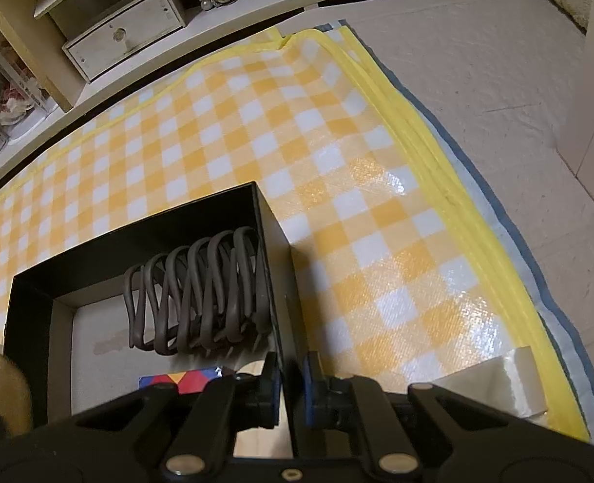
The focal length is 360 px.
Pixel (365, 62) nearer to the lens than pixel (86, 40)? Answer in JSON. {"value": true}
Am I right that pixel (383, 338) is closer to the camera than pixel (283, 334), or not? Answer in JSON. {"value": false}
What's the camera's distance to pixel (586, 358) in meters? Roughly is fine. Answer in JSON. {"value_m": 0.15}
